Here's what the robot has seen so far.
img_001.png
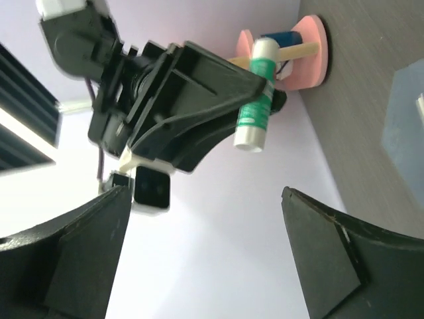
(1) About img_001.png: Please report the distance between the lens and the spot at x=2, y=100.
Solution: 179.7cm
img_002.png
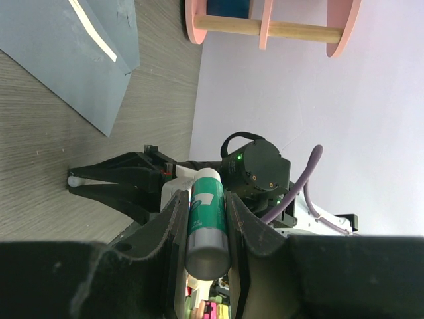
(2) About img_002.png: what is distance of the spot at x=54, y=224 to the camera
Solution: 29.3cm
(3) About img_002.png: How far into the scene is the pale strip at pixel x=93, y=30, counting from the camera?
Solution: 29.8cm
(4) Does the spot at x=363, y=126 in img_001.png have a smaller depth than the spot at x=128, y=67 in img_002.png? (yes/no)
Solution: No
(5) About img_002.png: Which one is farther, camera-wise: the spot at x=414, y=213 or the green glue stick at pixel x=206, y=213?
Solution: The spot at x=414, y=213
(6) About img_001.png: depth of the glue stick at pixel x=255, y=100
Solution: 15.3cm
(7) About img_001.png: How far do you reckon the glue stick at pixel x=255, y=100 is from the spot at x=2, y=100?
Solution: 225.5cm
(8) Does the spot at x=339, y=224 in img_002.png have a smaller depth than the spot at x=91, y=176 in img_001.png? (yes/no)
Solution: Yes
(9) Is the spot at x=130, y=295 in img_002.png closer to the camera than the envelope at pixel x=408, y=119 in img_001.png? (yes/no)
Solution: Yes
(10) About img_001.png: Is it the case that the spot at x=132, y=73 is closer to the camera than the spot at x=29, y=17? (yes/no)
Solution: Yes
